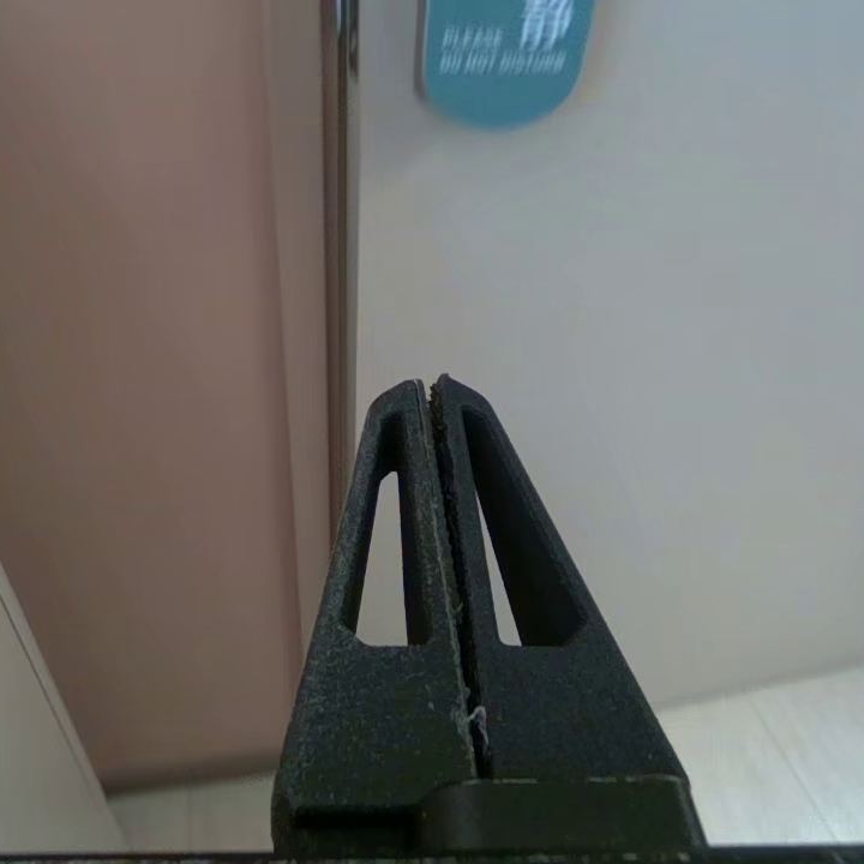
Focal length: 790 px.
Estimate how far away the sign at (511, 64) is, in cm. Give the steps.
Real size ≈ 8.7 cm
Endpoints: (421, 64), (582, 64)
Size in the image = 582 - 421 = 161 px
Distance from the camera = focal length * real size / size in the image = 790 * 8.7 / 161 = 42.7 cm
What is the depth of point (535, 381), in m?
0.626
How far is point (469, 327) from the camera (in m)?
0.579
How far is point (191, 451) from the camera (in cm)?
65.5
